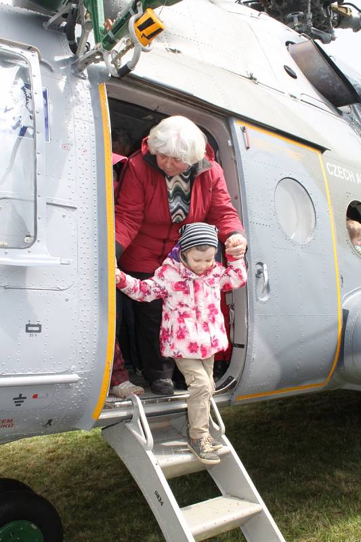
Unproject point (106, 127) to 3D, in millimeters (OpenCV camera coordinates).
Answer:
(-381, -740, 2779)

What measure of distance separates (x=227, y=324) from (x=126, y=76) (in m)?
1.69

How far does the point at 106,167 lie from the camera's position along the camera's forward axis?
2.76m

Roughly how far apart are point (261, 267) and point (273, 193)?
551 mm

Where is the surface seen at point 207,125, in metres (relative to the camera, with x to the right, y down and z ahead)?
(0.18, -0.98, 3.61)

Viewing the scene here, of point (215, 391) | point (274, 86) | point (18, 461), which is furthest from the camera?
point (18, 461)

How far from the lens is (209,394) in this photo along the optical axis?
2936mm

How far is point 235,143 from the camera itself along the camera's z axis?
3488mm

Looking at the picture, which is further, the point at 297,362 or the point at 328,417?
the point at 328,417

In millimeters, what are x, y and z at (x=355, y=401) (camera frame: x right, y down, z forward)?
(2295, 1713, 7066)

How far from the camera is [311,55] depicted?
4.95 meters

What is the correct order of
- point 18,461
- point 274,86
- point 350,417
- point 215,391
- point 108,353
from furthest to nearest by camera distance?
1. point 350,417
2. point 18,461
3. point 274,86
4. point 215,391
5. point 108,353

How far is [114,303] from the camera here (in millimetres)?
2678

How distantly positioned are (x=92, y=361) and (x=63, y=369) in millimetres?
154

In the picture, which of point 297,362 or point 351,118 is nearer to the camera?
point 297,362

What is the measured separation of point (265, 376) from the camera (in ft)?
11.3

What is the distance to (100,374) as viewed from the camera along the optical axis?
262 centimetres

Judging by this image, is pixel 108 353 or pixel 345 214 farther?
pixel 345 214

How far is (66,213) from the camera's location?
259 cm

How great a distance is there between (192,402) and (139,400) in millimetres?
322

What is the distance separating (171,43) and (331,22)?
136 inches

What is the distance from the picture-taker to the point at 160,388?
3154 mm

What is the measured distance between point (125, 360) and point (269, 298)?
1.29m
